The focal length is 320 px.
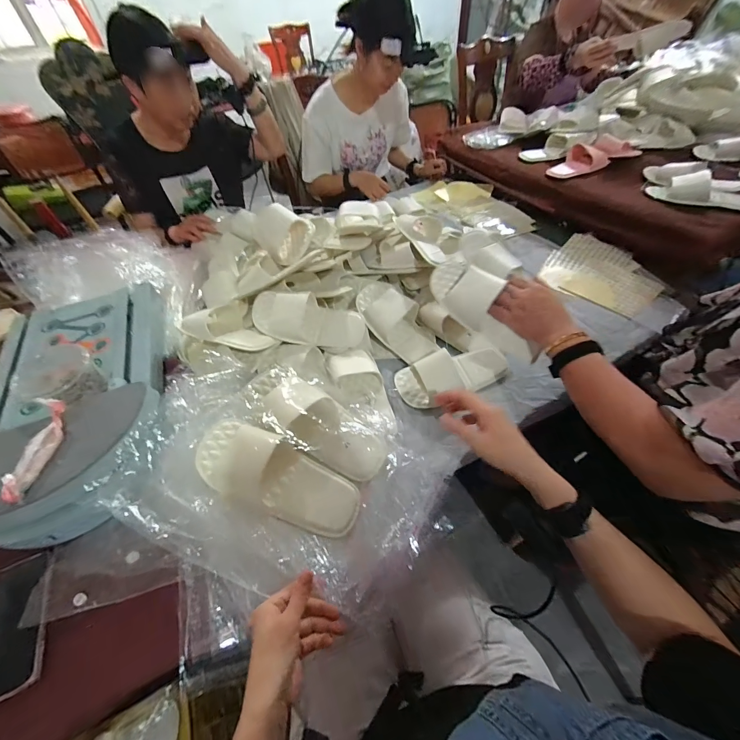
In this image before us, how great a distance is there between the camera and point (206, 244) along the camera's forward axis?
2.932ft

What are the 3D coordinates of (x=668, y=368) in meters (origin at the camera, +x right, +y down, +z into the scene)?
(0.473, -0.002, 0.512)

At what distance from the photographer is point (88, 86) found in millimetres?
1587

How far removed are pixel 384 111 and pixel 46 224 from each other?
160.0cm

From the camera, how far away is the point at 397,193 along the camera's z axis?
1327 mm

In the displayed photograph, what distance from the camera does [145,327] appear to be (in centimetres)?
68.9

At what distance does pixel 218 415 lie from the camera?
54.6 centimetres

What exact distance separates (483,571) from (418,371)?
70.3cm

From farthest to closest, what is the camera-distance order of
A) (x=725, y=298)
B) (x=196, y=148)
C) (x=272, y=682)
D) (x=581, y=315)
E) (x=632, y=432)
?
(x=196, y=148) → (x=581, y=315) → (x=725, y=298) → (x=632, y=432) → (x=272, y=682)

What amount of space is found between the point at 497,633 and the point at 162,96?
135.1 centimetres

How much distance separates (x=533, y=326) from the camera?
0.502 meters

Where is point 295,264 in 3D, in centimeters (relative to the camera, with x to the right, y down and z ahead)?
(-15.0, -21.2, 65.3)

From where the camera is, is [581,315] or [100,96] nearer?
[581,315]

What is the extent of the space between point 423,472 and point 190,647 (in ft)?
1.263

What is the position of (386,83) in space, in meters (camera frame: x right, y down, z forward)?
(0.046, -0.810, 0.913)

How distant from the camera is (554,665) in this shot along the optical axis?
504 millimetres

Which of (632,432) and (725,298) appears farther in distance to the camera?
(725,298)

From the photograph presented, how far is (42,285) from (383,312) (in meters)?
0.759

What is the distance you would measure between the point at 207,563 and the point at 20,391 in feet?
1.630

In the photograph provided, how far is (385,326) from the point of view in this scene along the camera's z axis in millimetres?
652

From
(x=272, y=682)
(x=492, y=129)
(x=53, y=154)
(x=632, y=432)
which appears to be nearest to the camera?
(x=272, y=682)

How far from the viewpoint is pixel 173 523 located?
455 millimetres

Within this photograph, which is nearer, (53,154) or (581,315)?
(581,315)
